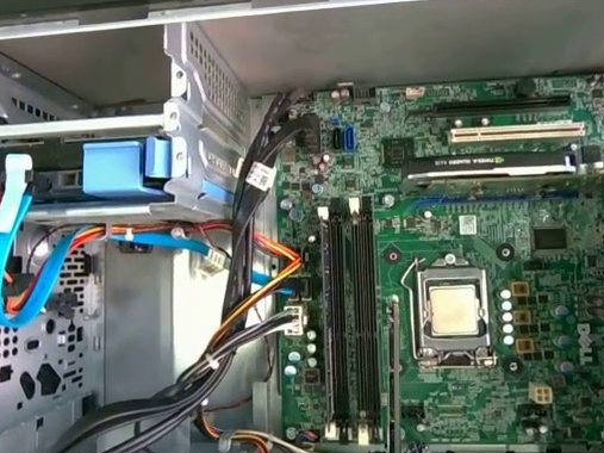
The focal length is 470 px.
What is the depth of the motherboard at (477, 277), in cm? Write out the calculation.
True span ≈ 22.9 cm
Opposite edges: (475, 83), (480, 444)
Apparent span = √((480 − 475)² + (444 − 83)²) = 361 px
Distance from the camera = focal length × true span / apparent span = 470 × 22.9 / 361 = 29.8 cm
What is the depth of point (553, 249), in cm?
29.9
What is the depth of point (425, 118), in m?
0.305
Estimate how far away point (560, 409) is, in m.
0.292
